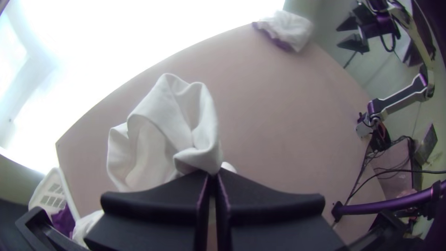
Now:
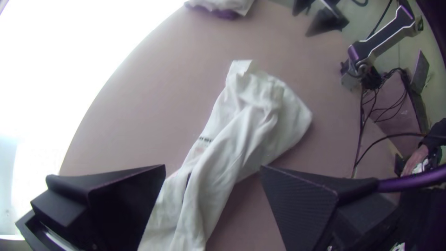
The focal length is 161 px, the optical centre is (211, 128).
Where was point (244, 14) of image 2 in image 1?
[297, 50]
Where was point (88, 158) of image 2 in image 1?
[129, 110]
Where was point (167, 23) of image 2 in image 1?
[235, 33]
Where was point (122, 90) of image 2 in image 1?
[184, 69]
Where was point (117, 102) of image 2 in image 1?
[176, 76]
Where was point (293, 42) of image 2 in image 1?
[327, 86]
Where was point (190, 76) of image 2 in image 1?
[245, 81]
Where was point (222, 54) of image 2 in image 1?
[273, 75]
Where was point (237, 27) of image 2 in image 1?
[289, 59]
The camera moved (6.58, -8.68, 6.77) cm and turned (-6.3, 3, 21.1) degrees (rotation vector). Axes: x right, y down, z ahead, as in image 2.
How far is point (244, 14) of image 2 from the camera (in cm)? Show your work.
Match in image 1: (297, 50)
Lens distortion: too large to triangulate
Estimated depth ≈ 43.5 cm
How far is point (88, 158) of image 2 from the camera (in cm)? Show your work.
Match in image 1: (129, 110)
Lens distortion: too large to triangulate
Estimated depth ≈ 34.5 cm
